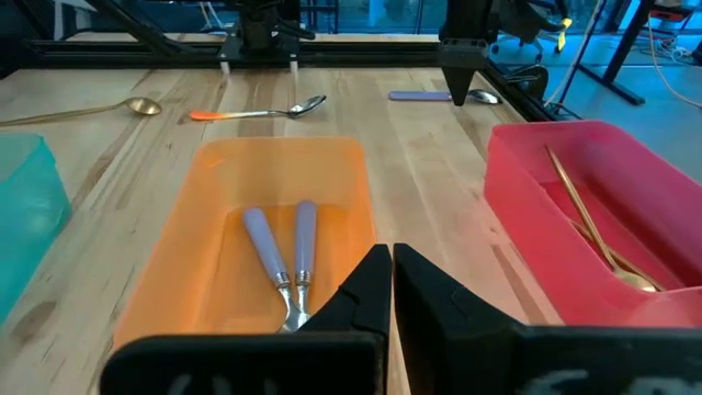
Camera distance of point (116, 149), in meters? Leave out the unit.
0.386
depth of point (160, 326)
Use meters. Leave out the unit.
0.195
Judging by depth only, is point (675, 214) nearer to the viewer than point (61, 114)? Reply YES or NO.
YES
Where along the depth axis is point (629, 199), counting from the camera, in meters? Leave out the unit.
0.322
